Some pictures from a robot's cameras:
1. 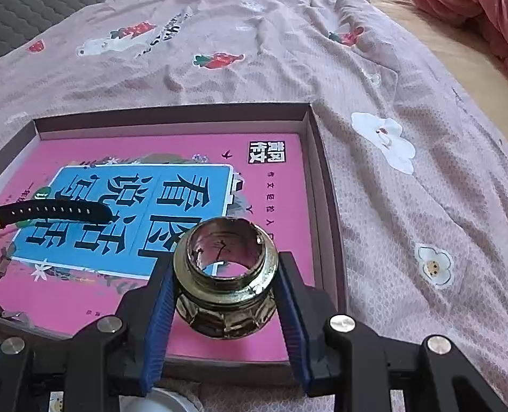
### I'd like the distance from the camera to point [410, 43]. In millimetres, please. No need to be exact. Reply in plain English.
In this image, the depth of point [410, 43] is roughly 506 mm.

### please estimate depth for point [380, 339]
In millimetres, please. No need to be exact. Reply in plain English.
From the lens, point [380, 339] is about 73 mm away.

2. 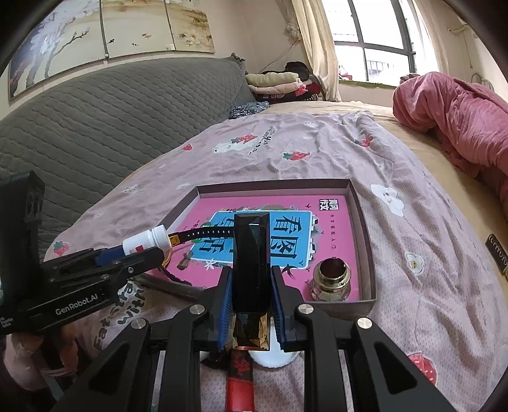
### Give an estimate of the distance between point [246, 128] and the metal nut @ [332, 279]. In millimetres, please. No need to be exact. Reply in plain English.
The actual distance between point [246, 128] and the metal nut @ [332, 279] is close to 788 mm.

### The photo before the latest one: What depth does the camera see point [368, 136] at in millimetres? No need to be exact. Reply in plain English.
The camera sees point [368, 136] at a depth of 280 mm.

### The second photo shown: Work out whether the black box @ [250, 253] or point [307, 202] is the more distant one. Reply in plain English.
Depth comparison of the black box @ [250, 253] and point [307, 202]: the farther is point [307, 202].

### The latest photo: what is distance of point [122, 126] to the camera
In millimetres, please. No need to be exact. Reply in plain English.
The image puts point [122, 126] at a depth of 618 mm.

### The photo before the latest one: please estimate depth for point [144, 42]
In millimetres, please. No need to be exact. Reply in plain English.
The range from the camera to point [144, 42] is 518 mm.

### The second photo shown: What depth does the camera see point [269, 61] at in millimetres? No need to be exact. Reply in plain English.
Along the camera's viewing axis, point [269, 61] is 1957 mm out.

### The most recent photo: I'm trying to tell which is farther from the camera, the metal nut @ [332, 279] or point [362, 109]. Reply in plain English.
Seen from the camera, of the metal nut @ [332, 279] and point [362, 109] the further one is point [362, 109].

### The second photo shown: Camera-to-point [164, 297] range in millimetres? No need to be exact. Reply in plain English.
The distance from the camera to point [164, 297] is 222 mm.

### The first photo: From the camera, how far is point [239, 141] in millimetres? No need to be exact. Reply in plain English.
Point [239, 141] sits 294 mm from the camera.

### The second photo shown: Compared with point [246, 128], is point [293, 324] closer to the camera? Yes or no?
yes

